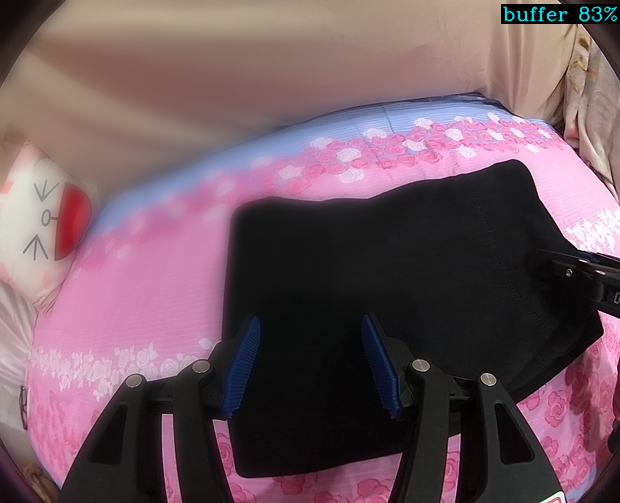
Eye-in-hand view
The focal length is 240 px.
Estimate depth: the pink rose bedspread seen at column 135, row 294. Around 25.8 centimeters
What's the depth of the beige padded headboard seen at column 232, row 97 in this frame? Around 30.7 centimeters
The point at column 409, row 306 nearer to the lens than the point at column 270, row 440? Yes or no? No
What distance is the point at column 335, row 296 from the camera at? Around 13.7 centimeters
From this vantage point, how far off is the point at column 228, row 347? Around 8.9 centimeters
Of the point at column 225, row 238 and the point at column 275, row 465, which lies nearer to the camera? The point at column 275, row 465
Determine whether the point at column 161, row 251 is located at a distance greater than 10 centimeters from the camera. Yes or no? Yes
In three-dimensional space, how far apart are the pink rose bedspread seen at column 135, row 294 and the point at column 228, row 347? Around 26.4 centimeters
